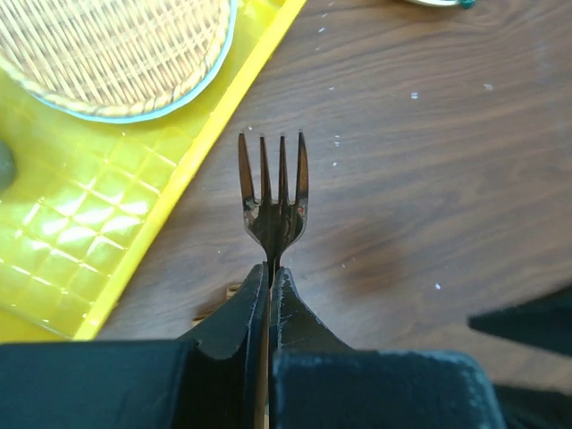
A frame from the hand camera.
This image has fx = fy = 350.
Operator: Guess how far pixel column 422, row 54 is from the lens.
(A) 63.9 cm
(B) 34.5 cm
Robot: B
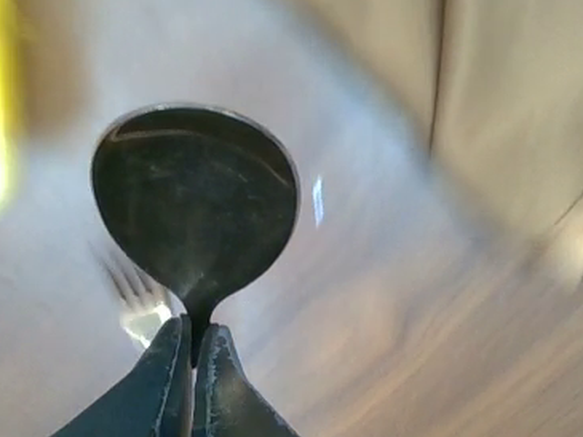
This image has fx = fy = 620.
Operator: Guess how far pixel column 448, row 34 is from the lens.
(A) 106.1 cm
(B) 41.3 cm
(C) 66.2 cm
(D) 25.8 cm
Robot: D
